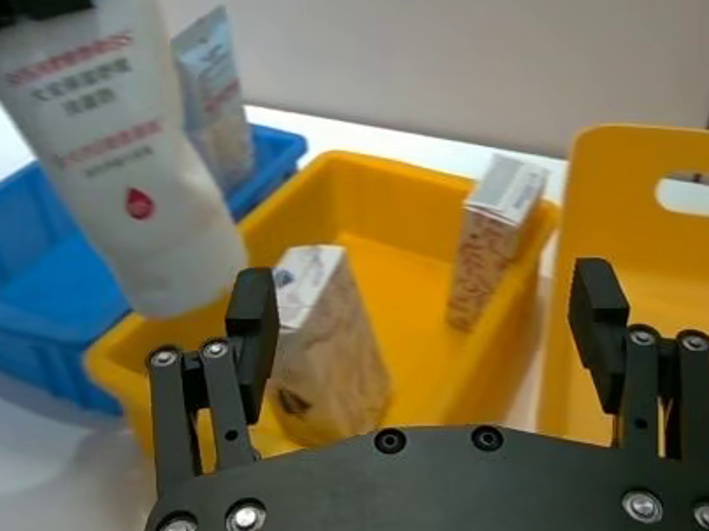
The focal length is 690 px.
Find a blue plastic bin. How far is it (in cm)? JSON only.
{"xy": [2, 279], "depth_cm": 49.1}
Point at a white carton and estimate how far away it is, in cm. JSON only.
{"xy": [497, 209], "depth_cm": 38.4}
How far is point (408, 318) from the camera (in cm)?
45.9
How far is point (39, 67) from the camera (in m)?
0.206
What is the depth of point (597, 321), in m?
0.165
